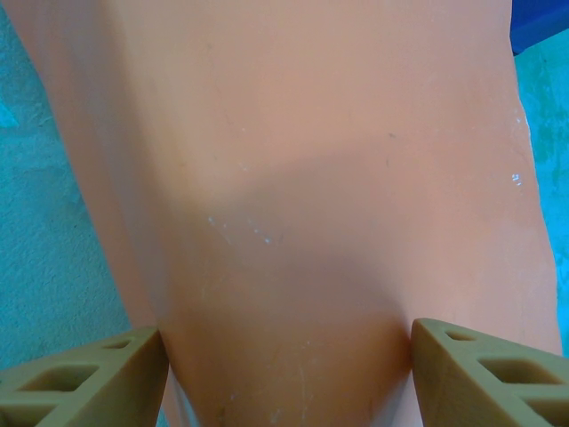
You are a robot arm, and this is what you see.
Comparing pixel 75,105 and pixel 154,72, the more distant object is pixel 75,105.
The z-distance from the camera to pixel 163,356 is 9 cm.
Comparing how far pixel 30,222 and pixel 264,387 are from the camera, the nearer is pixel 264,387.
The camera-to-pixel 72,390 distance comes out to 7 cm.
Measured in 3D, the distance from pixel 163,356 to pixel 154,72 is 7 cm.
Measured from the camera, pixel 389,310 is 9 cm away.
